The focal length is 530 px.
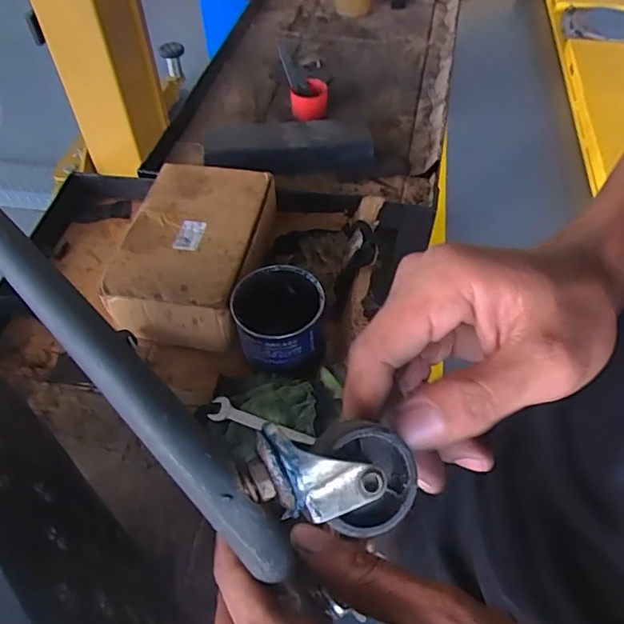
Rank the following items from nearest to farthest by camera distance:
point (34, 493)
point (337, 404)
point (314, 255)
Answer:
1. point (34, 493)
2. point (337, 404)
3. point (314, 255)

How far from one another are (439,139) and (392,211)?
0.20 meters

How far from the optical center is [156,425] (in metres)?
0.17

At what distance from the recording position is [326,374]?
0.57 metres

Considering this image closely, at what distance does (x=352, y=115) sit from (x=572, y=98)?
180.4 cm

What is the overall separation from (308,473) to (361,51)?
1.10 meters

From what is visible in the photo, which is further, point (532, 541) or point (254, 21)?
point (254, 21)

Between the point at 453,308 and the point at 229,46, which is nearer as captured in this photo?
the point at 453,308

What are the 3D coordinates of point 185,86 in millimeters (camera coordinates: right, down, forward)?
(-573, -1019, 2399)

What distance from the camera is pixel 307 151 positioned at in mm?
837

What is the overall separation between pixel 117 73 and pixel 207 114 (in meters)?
1.12

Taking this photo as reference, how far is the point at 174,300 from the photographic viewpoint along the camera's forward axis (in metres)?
0.60

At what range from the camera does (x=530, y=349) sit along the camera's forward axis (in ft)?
0.68

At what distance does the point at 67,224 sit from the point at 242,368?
14.49 inches

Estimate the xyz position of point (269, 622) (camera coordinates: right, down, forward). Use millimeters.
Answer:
(-15, 110, 187)

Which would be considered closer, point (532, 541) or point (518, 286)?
point (518, 286)

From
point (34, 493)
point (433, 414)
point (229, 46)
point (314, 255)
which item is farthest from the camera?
point (229, 46)

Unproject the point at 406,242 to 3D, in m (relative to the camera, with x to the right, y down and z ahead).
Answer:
(0.139, -0.102, 0.785)

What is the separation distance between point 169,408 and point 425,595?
0.12 metres

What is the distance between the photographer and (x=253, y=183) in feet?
2.36

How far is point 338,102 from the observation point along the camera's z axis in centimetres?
97.0

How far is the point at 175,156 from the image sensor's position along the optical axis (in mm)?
864

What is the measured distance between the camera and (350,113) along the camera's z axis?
95.4 cm
